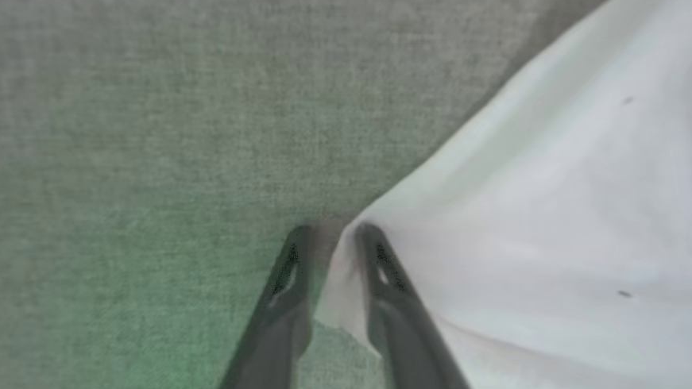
What's the z-distance of point (150, 345) from the camera?
Maybe 0.099 metres.
Tell me the distance from the viewpoint to point (518, 105).
That's 0.089 metres.
Tell me how far into the scene point (682, 275) sits, measured from the camera.
0.100 metres.
Under 0.036 metres from the camera, point (59, 173)?
No
